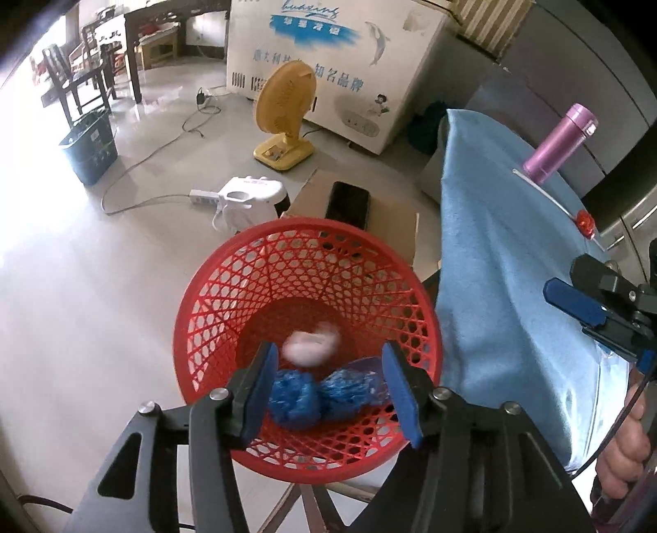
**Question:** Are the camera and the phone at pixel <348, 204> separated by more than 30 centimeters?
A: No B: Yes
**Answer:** B: Yes

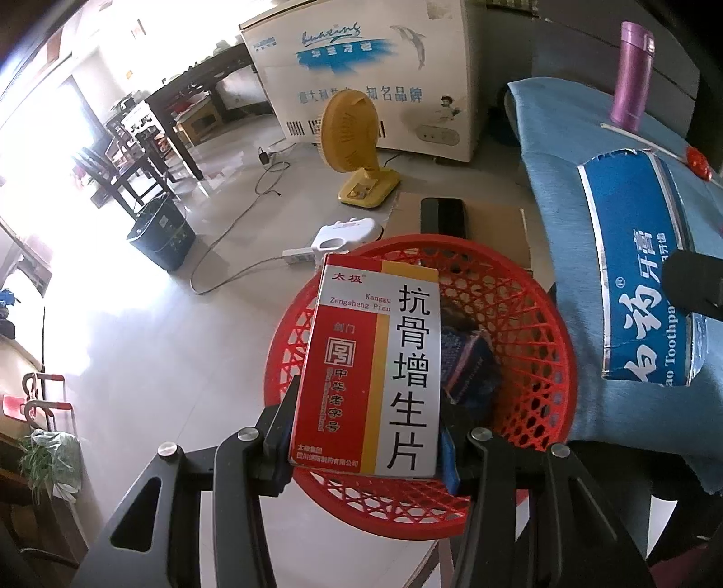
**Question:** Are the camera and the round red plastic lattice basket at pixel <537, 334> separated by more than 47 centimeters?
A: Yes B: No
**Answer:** B: No

